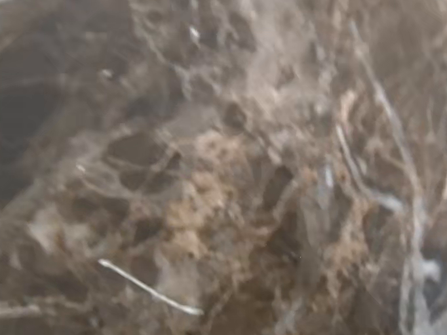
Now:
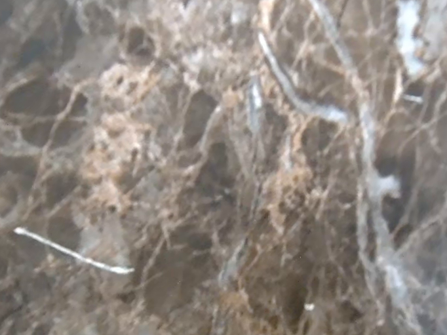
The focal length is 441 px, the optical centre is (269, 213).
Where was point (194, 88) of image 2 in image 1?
[277, 161]
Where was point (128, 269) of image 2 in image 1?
[197, 310]
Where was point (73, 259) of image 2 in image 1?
[149, 295]
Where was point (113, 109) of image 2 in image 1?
[204, 169]
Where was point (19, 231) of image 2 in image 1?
[104, 263]
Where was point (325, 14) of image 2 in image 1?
[394, 118]
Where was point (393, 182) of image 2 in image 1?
[434, 267]
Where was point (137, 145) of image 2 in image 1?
[221, 203]
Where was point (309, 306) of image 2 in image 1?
out of view
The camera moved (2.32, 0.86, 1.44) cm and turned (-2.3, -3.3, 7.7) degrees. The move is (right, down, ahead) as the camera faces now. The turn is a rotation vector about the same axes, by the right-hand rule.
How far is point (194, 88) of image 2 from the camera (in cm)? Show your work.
Same point in image 1: (277, 161)
Lens distortion: small, but non-square pixels can throw off triangulation
Estimated depth ≈ 9.9 cm
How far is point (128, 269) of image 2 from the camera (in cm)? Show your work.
Same point in image 1: (197, 310)
Lens distortion: small, but non-square pixels can throw off triangulation
Estimated depth ≈ 10.0 cm
